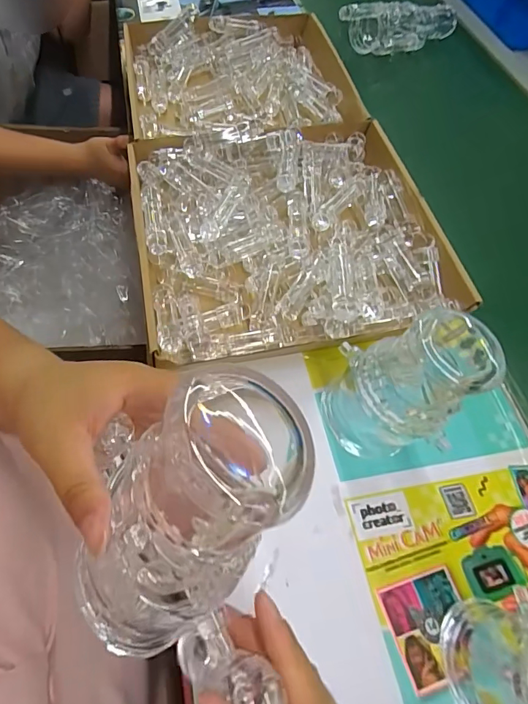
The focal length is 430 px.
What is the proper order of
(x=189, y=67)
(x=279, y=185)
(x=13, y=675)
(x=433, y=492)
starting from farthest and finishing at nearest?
1. (x=189, y=67)
2. (x=279, y=185)
3. (x=433, y=492)
4. (x=13, y=675)

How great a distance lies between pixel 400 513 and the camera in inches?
16.32

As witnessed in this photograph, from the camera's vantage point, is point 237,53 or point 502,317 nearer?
point 237,53

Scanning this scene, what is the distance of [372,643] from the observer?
0.379 m

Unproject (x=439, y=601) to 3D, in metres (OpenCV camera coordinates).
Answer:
(0.125, 0.176, 0.400)

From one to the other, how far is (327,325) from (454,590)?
222 millimetres

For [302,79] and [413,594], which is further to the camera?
[302,79]

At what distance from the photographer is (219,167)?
0.468 metres

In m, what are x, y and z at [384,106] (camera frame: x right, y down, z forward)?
(0.215, -0.459, 0.738)

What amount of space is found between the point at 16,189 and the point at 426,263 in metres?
0.689

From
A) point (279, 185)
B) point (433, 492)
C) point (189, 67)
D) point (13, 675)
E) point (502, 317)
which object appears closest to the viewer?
point (13, 675)

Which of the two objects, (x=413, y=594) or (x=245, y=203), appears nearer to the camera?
(x=413, y=594)

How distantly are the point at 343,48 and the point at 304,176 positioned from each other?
0.431m

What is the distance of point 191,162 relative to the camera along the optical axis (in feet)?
1.493

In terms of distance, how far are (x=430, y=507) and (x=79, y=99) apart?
3.456 ft

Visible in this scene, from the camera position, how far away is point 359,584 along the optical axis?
39.3 cm

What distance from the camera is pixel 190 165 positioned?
45.8 centimetres

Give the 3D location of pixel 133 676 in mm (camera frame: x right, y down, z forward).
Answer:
(-110, 243, 390)

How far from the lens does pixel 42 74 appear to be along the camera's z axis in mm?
816

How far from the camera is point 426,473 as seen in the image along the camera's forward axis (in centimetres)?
43.0

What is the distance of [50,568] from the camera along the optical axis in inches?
11.41

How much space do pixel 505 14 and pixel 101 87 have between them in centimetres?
85.2

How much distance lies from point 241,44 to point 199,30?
7.1 cm
